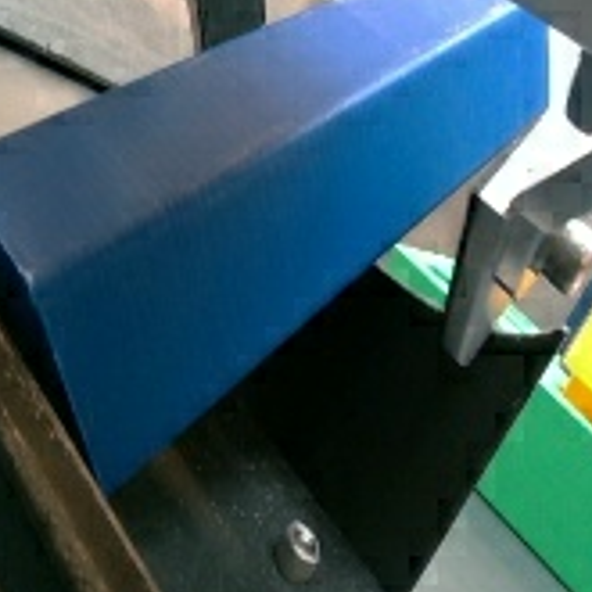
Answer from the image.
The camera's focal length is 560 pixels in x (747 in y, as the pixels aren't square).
Looking at this photo, what's the depth of the spot at pixel (x=306, y=217)? Roughly is fine.
113 millimetres
Looking at this photo, what's the depth of the spot at pixel (x=349, y=435)? Roughly is fine.
152 millimetres
Looking at this photo, what's the depth of the spot at pixel (x=346, y=342)? Roughly is fine.
153 millimetres
Looking at this photo, what's the depth of the spot at pixel (x=414, y=235)? Roughly is fine.
587 millimetres
Looking at this photo, what's the depth of the spot at pixel (x=590, y=177)? Roughly is fine.
94 millimetres
Looking at this photo, what's the depth of the spot at pixel (x=227, y=514)? Roughly is fine.
131 millimetres
Estimate, in the real 3D scene, the distance from the spot at pixel (x=227, y=514) to the spot at pixel (x=590, y=177). Roughly is fine.
93 millimetres
